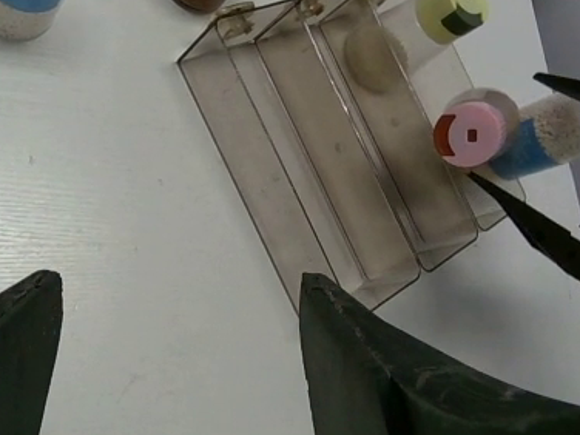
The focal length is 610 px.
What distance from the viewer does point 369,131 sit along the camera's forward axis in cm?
56.1

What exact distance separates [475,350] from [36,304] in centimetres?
51.5

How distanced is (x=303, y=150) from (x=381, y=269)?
4.77 inches

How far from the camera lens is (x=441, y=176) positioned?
0.527m

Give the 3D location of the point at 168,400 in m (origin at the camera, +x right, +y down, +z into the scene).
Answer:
(-0.079, 0.120, 0.390)

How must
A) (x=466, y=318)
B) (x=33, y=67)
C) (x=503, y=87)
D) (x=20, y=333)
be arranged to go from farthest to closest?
(x=503, y=87), (x=466, y=318), (x=33, y=67), (x=20, y=333)

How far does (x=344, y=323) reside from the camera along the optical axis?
109mm

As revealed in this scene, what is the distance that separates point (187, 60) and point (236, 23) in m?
0.049

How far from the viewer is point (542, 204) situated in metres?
0.693

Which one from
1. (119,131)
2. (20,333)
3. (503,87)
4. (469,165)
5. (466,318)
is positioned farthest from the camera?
(503,87)

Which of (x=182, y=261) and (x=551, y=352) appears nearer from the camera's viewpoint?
(x=182, y=261)

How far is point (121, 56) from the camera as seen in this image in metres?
0.427

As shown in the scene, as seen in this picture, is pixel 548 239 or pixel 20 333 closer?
pixel 20 333

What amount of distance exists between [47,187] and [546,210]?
53.6 centimetres

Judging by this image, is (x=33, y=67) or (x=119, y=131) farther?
(x=119, y=131)

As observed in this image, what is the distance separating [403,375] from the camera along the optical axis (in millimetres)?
86

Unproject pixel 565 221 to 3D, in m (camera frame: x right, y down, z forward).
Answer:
(0.298, 0.004, 0.712)

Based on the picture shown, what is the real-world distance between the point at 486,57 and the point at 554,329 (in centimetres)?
29.6

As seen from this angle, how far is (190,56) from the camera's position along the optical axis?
17.91 inches

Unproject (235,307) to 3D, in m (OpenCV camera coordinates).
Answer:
(-0.040, 0.065, 0.436)

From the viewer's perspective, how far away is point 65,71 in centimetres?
39.8

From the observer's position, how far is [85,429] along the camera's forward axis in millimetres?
353

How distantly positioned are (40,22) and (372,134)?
305mm
